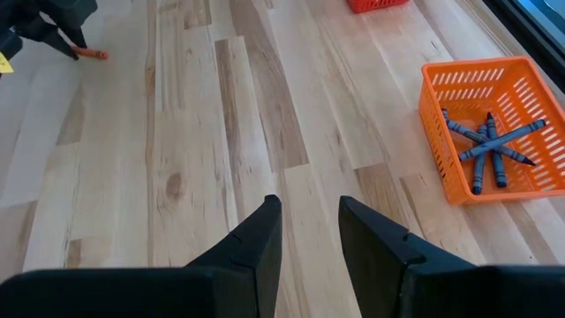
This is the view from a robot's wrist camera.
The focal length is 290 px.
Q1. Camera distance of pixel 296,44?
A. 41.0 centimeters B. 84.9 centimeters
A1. A. 41.0 centimeters

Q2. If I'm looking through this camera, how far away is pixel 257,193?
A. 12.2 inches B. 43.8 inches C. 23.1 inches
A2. A. 12.2 inches

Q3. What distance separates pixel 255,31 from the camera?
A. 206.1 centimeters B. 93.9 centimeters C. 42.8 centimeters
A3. C. 42.8 centimeters

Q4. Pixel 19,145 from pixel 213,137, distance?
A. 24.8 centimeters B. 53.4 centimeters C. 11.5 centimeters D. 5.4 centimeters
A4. A. 24.8 centimeters

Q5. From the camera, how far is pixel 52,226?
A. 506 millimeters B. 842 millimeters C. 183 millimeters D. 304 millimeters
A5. D. 304 millimeters

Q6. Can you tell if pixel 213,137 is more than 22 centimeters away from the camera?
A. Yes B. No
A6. A. Yes

